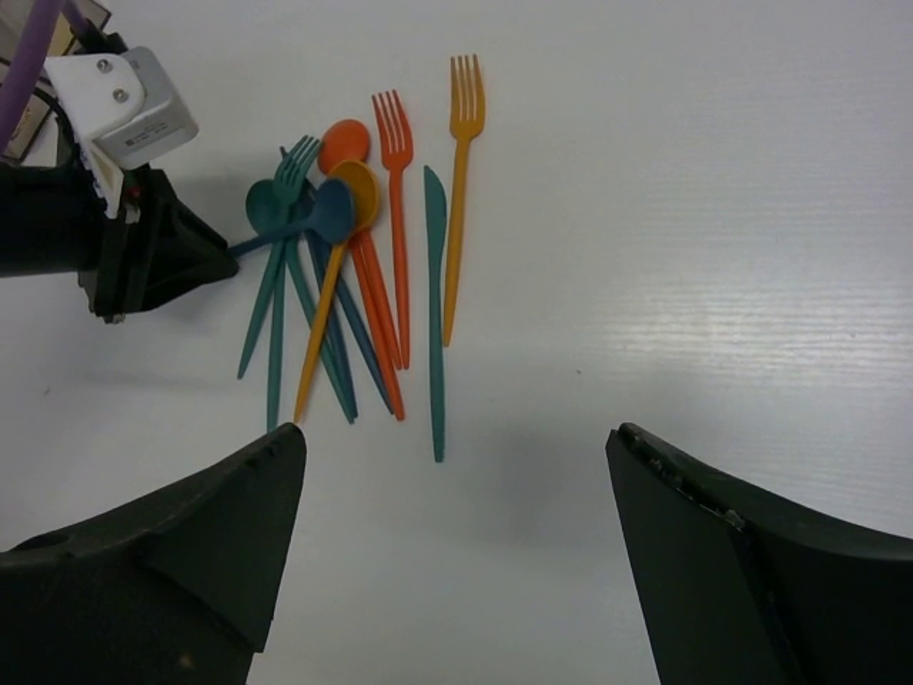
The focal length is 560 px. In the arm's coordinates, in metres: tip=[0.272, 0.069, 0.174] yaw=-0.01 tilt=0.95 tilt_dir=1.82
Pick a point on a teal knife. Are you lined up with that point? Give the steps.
Teal knife: pixel (434, 286)
Going straight down, the gripper lands at: (572, 404)
Error right in the picture ≈ -0.084 m
Error up in the picture ≈ 0.074 m
Picture right, in the arm's axes = (cos(yaw), sin(yaw)) = (cos(-0.01), sin(-0.01)) = (1.000, -0.010)
Picture up, in the arm's axes = (-sin(yaw), cos(yaw)) = (0.010, 1.000)
Move = error right · picture right + error up · picture up = -0.084 · (1.000, -0.010) + 0.074 · (0.010, 1.000) = (-0.083, 0.075) m
Target = tip + move = (0.272, 0.069) + (-0.083, 0.075) = (0.189, 0.144) m
Length of the move = √((-0.083)² + 0.075²) = 0.112 m
Lined up (within 0.02 m)? 0.112 ≥ 0.02, so no
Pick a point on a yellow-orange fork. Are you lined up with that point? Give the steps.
Yellow-orange fork: pixel (464, 114)
Going straight down, the gripper lands at: (572, 404)
Error right in the picture ≈ -0.061 m
Error up in the picture ≈ 0.180 m
Picture right, in the arm's axes = (cos(yaw), sin(yaw)) = (cos(-0.01), sin(-0.01)) = (1.000, -0.010)
Picture up, in the arm's axes = (-sin(yaw), cos(yaw)) = (0.010, 1.000)
Move = error right · picture right + error up · picture up = -0.061 · (1.000, -0.010) + 0.180 · (0.010, 1.000) = (-0.059, 0.181) m
Target = tip + move = (0.272, 0.069) + (-0.059, 0.181) = (0.213, 0.250) m
Length of the move = √((-0.059)² + 0.181²) = 0.190 m
Lined up (within 0.02 m)? 0.190 ≥ 0.02, so no
